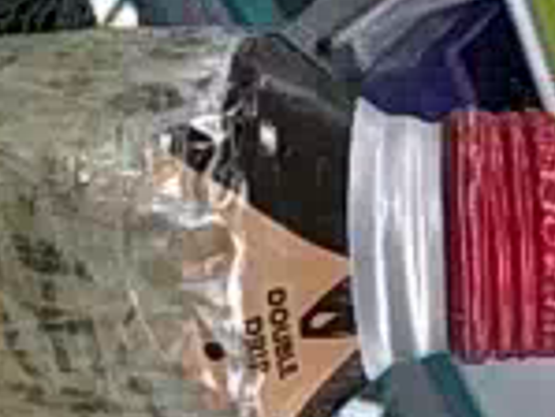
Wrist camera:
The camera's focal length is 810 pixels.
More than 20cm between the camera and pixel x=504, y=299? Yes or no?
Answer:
No
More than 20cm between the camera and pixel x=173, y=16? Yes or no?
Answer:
Yes
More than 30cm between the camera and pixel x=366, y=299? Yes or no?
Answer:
No
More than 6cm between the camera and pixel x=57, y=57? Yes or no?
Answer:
Yes
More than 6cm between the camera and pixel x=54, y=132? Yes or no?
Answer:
Yes
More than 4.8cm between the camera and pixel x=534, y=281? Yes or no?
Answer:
Yes
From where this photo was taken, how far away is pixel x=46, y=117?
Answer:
12.5cm
